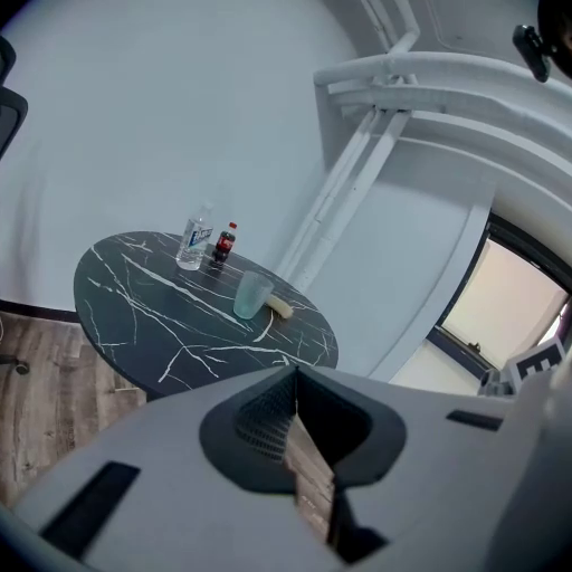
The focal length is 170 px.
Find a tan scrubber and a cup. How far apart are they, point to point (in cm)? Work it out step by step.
Tan scrubber: pixel (274, 303), depth ≈ 50.0 cm
Cup: pixel (255, 291), depth ≈ 36.1 cm
Gap across the image ≈ 5.1 cm
Depth gap = 50.0 - 36.1 = 13.9 cm
Distance = √(gap across the image² + depth gap²) = √(5.1² + 13.9²) = 14.8 cm
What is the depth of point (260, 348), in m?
0.325
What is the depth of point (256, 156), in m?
0.828
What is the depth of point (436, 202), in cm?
68.5
